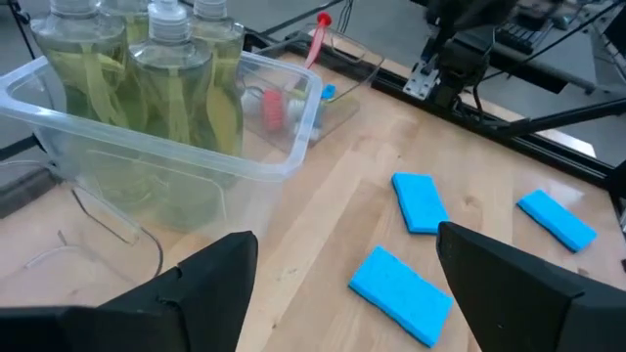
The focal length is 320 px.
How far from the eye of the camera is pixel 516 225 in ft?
1.581

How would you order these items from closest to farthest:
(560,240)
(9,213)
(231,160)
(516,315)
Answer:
1. (516,315)
2. (231,160)
3. (9,213)
4. (560,240)

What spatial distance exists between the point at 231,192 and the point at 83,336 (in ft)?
0.831

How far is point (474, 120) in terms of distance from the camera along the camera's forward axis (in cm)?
64.5

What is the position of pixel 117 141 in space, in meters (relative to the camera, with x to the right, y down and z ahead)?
(-0.152, -0.029, 0.241)

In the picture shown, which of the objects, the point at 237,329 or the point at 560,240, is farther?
the point at 560,240

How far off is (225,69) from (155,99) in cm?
7.5

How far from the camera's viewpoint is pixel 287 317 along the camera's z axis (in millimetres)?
315

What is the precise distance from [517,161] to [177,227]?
0.611 metres

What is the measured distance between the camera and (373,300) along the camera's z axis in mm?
339

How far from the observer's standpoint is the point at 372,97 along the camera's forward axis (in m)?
0.667

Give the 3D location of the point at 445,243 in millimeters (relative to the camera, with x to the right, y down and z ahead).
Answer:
(42, 21, 101)

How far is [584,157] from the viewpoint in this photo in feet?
2.076

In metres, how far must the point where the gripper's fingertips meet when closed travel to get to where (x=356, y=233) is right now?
0.307

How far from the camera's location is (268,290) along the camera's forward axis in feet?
1.085

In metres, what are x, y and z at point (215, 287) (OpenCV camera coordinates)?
(-0.023, 0.025, 0.073)

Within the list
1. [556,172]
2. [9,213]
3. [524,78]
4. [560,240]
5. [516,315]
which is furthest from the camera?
[524,78]

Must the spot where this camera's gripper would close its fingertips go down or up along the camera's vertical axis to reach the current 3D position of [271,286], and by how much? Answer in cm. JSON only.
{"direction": "down", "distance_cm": 9.4}

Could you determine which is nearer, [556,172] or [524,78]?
[556,172]

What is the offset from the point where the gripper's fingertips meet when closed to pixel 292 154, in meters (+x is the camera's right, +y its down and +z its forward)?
(-0.029, -0.040, 0.157)

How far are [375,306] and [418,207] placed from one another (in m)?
0.160

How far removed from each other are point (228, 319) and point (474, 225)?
0.464 m

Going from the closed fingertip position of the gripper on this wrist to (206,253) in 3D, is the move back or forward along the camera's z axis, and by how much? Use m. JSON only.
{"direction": "back", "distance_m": 0.027}

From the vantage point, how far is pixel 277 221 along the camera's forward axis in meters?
0.396

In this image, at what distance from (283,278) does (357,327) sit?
9.2 centimetres

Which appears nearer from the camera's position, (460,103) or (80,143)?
(80,143)

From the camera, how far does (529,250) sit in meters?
0.451
